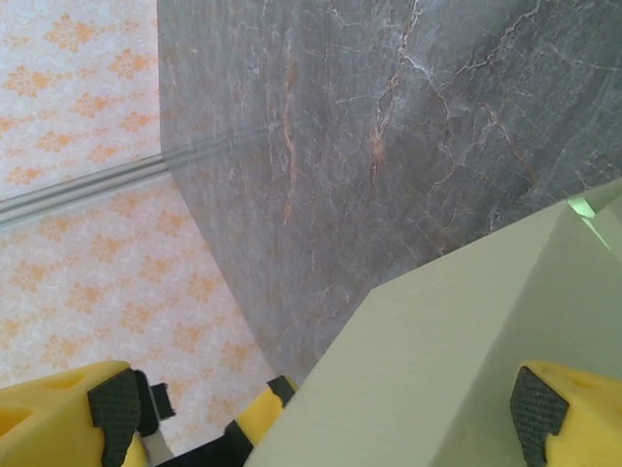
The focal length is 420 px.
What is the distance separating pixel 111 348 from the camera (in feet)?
2.39

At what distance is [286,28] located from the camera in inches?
11.38

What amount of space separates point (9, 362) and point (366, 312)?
2.311 ft

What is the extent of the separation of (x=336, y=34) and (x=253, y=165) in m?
0.21

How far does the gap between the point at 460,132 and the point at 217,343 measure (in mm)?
678

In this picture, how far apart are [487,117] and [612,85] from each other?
0.05 m

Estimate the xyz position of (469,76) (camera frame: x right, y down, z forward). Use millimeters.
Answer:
(71, -70, 183)

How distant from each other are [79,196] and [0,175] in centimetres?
13.0

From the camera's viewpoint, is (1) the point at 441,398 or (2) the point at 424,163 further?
(2) the point at 424,163

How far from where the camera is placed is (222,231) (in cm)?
64.0

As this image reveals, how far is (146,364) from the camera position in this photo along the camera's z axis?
73.5 centimetres

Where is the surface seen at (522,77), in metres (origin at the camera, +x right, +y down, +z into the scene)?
(0.084, -0.062, 0.163)

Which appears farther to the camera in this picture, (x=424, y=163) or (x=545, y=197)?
(x=424, y=163)

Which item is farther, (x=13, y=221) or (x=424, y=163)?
(x=13, y=221)

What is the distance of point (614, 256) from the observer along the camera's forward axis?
0.409 ft

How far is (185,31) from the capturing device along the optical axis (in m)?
0.45

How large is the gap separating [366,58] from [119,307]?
0.68 metres

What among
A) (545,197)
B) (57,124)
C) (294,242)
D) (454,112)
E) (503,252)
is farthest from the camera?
(57,124)

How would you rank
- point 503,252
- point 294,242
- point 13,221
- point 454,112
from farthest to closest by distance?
1. point 13,221
2. point 294,242
3. point 454,112
4. point 503,252

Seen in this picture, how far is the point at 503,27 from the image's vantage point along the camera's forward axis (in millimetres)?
162

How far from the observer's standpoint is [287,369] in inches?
24.99

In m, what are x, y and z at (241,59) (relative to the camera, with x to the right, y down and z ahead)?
(-0.061, -0.152, 0.367)

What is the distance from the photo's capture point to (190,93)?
51.8 cm
